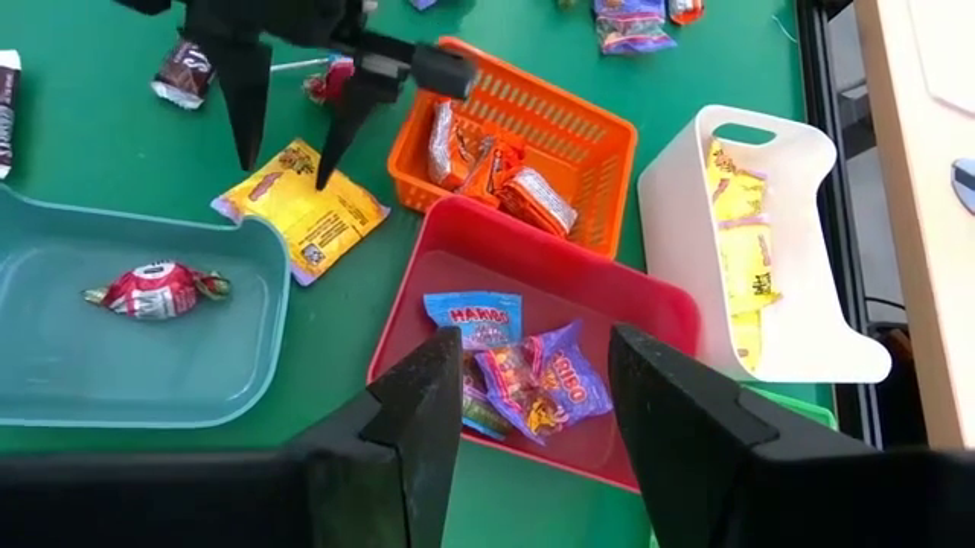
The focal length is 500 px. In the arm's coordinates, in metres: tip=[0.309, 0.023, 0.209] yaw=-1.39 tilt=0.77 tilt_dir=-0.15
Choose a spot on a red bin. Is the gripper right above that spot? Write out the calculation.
Red bin: pixel (532, 335)
Going straight down, the gripper lands at: (398, 421)
Offset right in the image ≈ 0.088 m
Offset up in the image ≈ 0.059 m
Image right, in the arm's axes = (cos(yaw), sin(yaw)) = (cos(-1.39), sin(-1.39)) = (0.180, -0.984)
Image up, in the arm's axes = (-sin(yaw), cos(yaw)) = (0.984, 0.180)
Move = offset right * image right + offset up * image up = 0.088 * (0.180, -0.984) + 0.059 * (0.984, 0.180) = (0.074, -0.076) m
Target = tip + move = (0.309, 0.023) + (0.074, -0.076) = (0.383, -0.053) m
Length of the move = sqrt(0.074^2 + (-0.076)^2) = 0.106 m
Lined up (within 0.02 m)? 0.106 >= 0.02, so no
